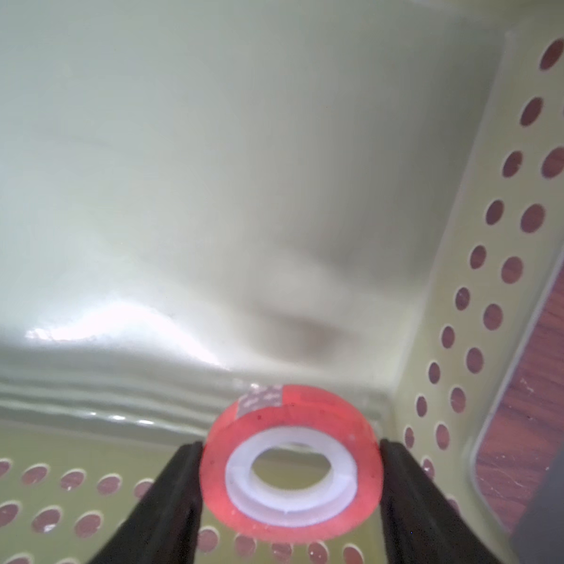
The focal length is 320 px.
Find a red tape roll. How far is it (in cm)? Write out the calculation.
Pixel: (274, 416)
Endpoints: (201, 464), (381, 464)
Apparent size = 381 - 201 = 180 px
Physical size ≈ 5.0 cm
Depth = focal length * physical size / apparent size = 320 * 5.0 / 180 = 8.9 cm
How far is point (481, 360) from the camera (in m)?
0.109
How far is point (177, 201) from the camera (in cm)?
12.5
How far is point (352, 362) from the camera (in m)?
0.149
